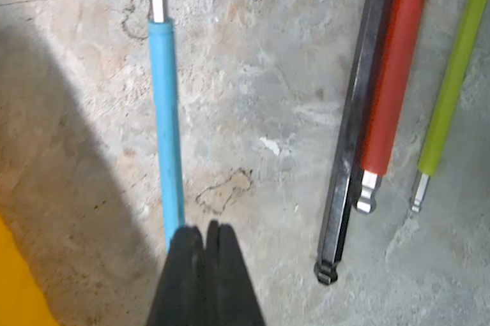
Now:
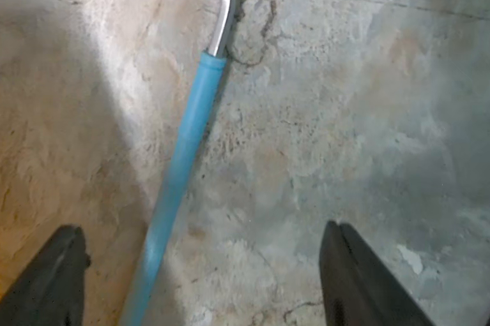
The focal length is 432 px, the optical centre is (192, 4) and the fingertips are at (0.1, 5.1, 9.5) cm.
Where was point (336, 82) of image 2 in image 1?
[199, 39]
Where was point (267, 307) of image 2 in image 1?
[184, 195]
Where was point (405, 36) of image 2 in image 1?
[236, 3]
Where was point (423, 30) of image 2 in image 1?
out of view
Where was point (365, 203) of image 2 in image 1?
[233, 113]
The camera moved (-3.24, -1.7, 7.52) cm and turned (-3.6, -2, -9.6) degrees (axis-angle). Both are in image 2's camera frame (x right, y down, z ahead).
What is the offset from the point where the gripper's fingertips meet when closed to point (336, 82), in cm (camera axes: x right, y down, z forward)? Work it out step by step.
In image 1: (199, 39)
Lens distortion: small
Corrected for the turn = (199, 39) rotated by (3.6, 2, 9.6) degrees = (210, 14)
Disparity in x = 210 − 336 = -126 px
Pixels from centre = 210 − 192 = 18 px
Depth = (focal length × move right − pixels from centre × move ahead) ÷ disparity = (432 × (-3.24) − 18 × 7.52) ÷ (-126) = (-1399.68 − 135.36) ÷ (-126) = -1535.04 ÷ (-126) = 12.2 cm
Right of the camera ≈ 4.1 cm
Down from the camera ≈ 2.0 cm
Offset = (right, down, depth) − fingertips = (4.1, 2.0, 12.2) − (0.1, 5.1, 9.5) = (4.0, -3.1, 2.7) cm
Between the fingers? no
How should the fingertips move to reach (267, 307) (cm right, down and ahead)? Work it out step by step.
In image 1: (184, 195)
Lens distortion: small
Corrected for the turn = (184, 195) rotated by (3.6, 2, 9.6) degrees = (170, 161)
Disparity in y = 161 − 307 = -146 px
Pixels from centre = 161 − 4 = 157 px
Depth = (focal length × move down − pixels from centre × move ahead) ÷ disparity = (432 × (-1.7) − 157 × 7.52) ÷ (-146) = (-734.4 − 1180.64) ÷ (-146) = -1915.04 ÷ (-146) = 13.1 cm
Right of the camera ≈ 2.3 cm
Down from the camera ≈ 8.6 cm
Offset = (right, down, depth) − fingertips = (2.3, 8.6, 13.1) − (0.1, 5.1, 9.5) = (2.2, 3.5, 3.6) cm
Between the fingers? no
